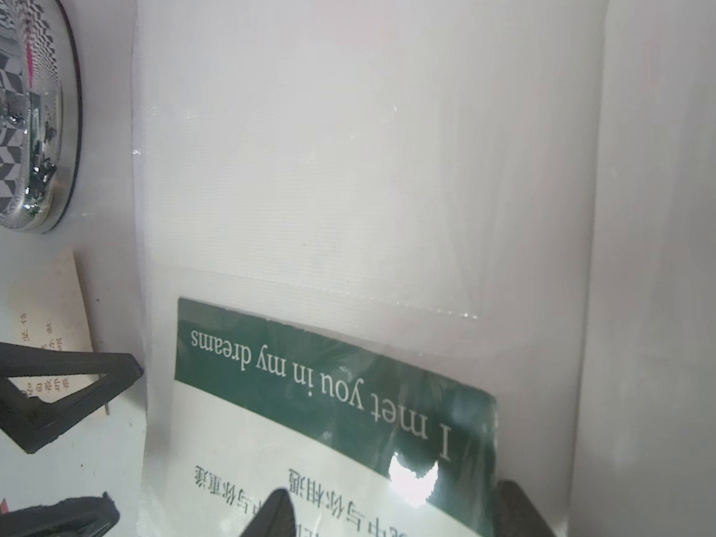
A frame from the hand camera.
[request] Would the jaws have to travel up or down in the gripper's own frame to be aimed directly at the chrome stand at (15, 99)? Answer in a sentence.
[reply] The gripper should go up.
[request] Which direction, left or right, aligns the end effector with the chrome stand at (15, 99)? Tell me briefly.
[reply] My answer: left.
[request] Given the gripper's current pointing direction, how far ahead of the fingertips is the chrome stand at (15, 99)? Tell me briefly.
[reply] Estimated 22.2cm.
